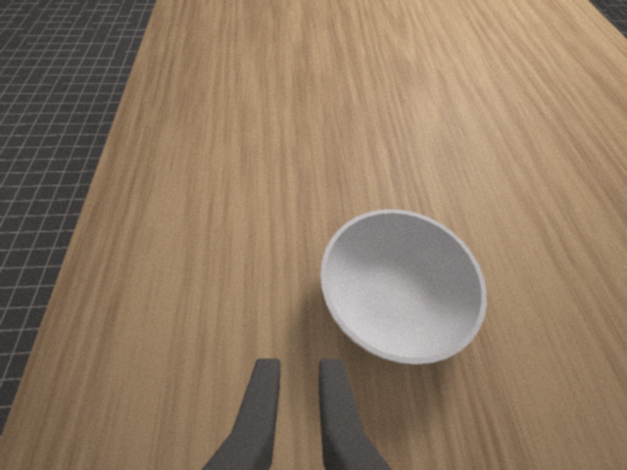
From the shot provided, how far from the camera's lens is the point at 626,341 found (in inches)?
8.62

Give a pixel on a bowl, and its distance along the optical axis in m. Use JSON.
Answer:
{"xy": [403, 287], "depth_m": 0.228}

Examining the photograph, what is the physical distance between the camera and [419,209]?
0.879 feet

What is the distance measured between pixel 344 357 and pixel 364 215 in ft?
0.305

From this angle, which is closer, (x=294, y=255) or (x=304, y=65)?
(x=294, y=255)

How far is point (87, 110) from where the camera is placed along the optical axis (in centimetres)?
125.1

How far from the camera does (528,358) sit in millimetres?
210

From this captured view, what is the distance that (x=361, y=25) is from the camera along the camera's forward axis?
40.9 centimetres

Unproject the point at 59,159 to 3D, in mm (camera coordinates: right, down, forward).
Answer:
(-863, -258, 1121)

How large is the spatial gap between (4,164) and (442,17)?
4.507 feet

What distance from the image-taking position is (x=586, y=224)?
267mm

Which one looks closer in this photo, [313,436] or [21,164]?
[313,436]

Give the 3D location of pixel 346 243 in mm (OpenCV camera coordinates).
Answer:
(23, 6, 227)

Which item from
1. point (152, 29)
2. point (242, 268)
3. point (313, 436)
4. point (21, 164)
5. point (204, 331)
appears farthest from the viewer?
point (21, 164)

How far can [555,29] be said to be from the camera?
0.424 metres

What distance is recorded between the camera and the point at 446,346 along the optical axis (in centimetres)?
19.2

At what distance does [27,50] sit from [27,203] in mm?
879

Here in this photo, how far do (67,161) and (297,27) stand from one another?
108.6 centimetres
